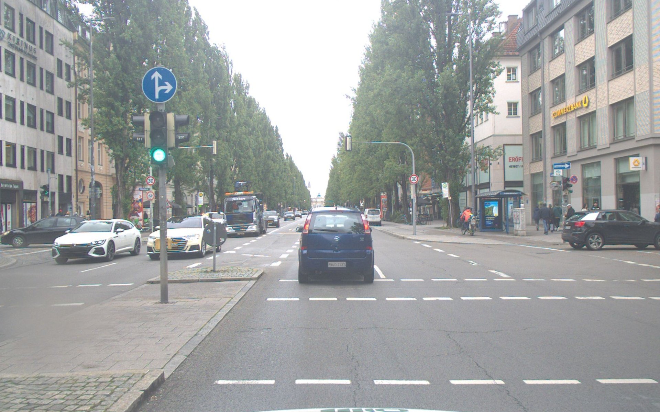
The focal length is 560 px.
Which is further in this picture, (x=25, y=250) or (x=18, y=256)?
(x=25, y=250)

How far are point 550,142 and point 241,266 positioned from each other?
108 feet

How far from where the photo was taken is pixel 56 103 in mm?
49146

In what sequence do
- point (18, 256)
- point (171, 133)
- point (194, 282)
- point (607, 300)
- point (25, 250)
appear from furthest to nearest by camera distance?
1. point (171, 133)
2. point (25, 250)
3. point (18, 256)
4. point (194, 282)
5. point (607, 300)

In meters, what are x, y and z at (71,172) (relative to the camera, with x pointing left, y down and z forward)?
(24.74, -2.66, 52.01)

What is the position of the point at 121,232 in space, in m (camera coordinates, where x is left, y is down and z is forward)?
(7.91, 1.04, 20.52)

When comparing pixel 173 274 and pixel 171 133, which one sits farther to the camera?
pixel 171 133

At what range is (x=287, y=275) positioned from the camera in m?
13.7

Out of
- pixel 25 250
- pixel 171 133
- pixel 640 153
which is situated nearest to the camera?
pixel 25 250

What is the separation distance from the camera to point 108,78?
140 feet

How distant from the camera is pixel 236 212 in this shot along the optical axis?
3639cm

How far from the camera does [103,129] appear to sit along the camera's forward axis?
41600mm

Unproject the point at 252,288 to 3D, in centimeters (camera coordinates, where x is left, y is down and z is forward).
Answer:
(172, 168, 1147)

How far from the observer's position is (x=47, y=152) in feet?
156

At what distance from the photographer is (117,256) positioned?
19.9 m

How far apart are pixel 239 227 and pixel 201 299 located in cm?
2660

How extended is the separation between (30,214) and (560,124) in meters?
41.7

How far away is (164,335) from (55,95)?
49.0m

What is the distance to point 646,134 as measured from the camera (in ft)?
98.3

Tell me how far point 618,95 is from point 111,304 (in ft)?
105

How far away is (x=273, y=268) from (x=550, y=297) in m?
7.86

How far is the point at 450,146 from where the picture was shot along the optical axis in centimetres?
4306

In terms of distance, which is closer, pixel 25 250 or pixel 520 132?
pixel 25 250
